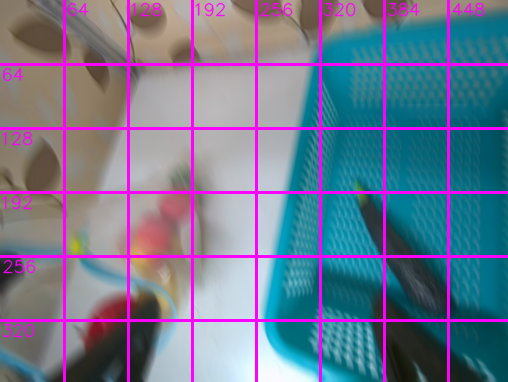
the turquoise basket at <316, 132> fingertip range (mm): 229
